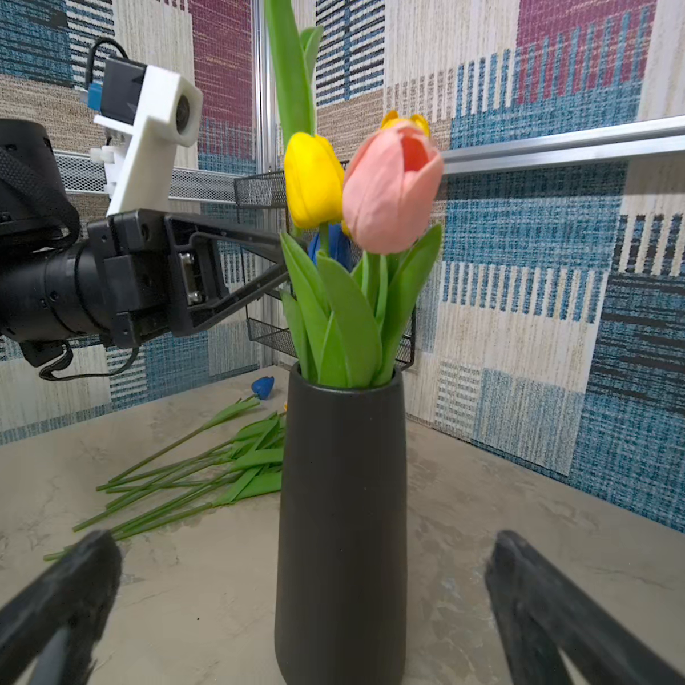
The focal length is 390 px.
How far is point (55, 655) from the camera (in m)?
0.080
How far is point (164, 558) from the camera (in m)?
0.379
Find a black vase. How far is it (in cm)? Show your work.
Position in the image: (341, 605)
Endpoints: (280, 525), (406, 527)
Span in pixels = sqrt((406 - 280)^2 + (527 - 525)^2) = 126 px
True span: about 8.0 cm
Depth = focal length * true span / span in pixels = 390 * 8.0 / 126 = 24.8 cm
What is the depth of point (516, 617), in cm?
8.2
